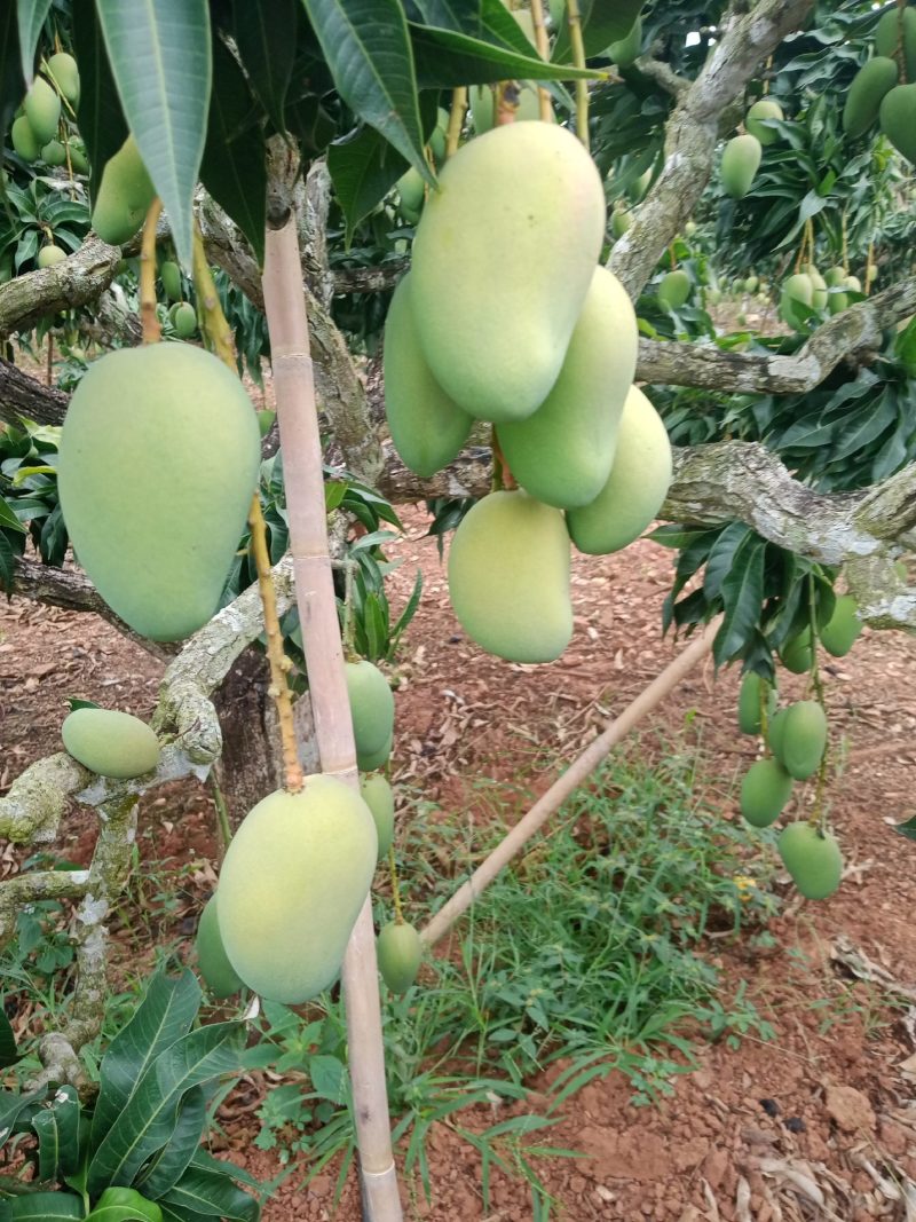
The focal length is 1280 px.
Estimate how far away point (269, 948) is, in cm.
64.9
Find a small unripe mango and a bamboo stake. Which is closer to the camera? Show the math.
Small unripe mango: pixel (110, 742), depth: about 96.3 cm
Bamboo stake: pixel (567, 783), depth: about 201.2 cm
Comparison: 96.3 < 201.2
Answer: small unripe mango
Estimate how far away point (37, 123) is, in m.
1.798
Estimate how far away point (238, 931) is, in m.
0.655
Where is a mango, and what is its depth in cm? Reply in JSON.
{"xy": [507, 266], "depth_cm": 52.4}
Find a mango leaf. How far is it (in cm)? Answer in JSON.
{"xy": [235, 149], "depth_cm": 58.9}
